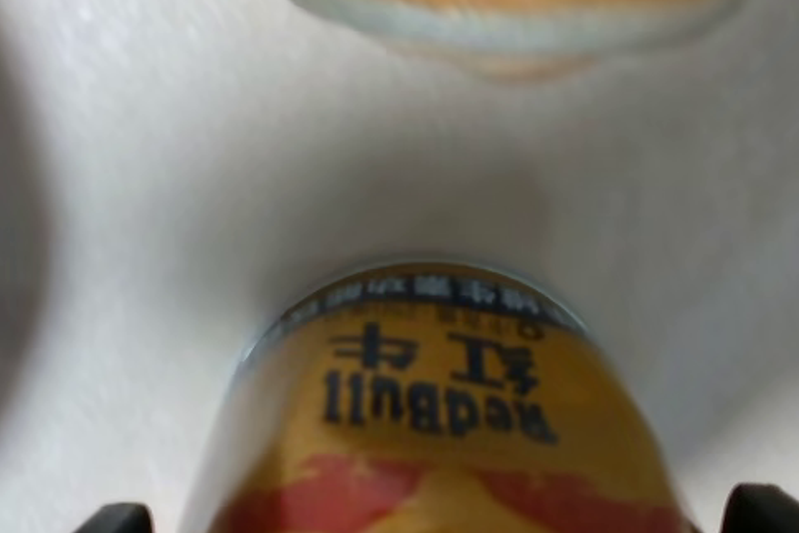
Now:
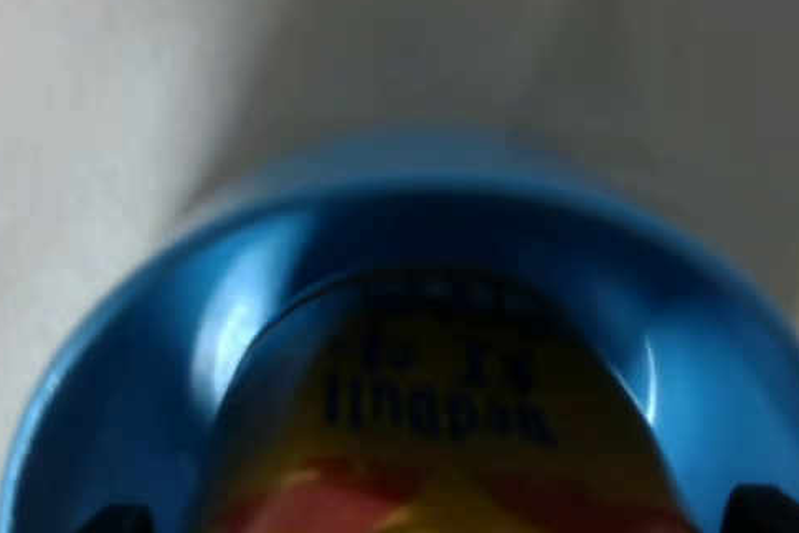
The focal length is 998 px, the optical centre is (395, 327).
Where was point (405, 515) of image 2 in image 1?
moved
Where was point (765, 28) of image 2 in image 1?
out of view
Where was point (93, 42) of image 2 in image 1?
out of view
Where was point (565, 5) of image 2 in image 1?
out of view
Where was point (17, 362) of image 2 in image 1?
out of view
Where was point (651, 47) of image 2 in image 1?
out of view
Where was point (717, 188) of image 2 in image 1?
out of view
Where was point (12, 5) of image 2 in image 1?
out of view
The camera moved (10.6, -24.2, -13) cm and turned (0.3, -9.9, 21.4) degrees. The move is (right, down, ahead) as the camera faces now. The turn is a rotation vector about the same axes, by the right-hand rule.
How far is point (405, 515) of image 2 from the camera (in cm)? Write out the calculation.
Match in image 1: it moved, so can't triangulate
Depth: about 10.4 cm
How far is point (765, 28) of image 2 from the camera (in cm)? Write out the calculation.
Match in image 1: out of view, so can't triangulate
Depth: about 16.1 cm
